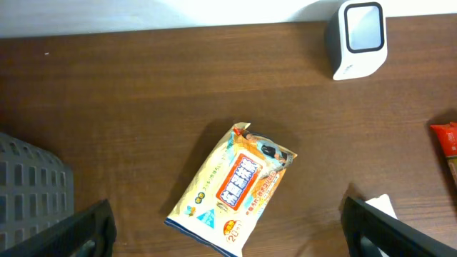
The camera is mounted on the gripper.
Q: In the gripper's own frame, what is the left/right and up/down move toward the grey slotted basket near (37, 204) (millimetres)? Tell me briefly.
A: Move 251 millimeters left and 148 millimeters down.
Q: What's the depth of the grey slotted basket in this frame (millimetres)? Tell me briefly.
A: The grey slotted basket sits 299 millimeters from the camera.
